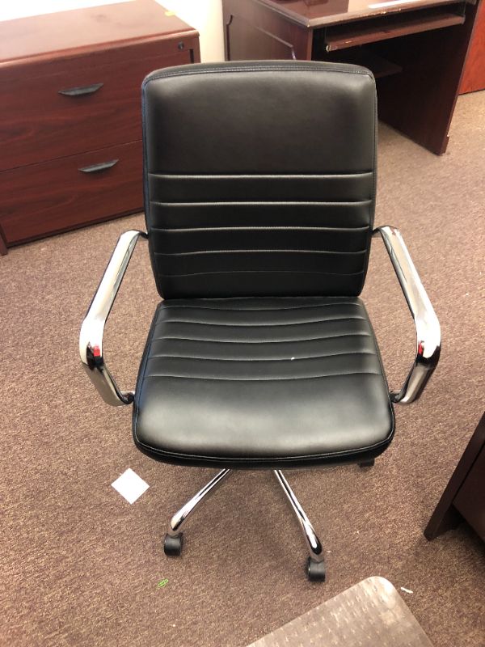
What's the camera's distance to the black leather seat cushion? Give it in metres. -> 1.41 m
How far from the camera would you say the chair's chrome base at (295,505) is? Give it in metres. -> 1.63 m
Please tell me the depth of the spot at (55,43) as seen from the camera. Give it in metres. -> 2.12 m
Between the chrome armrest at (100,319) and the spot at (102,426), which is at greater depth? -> the spot at (102,426)
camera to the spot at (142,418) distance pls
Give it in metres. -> 1.36 m
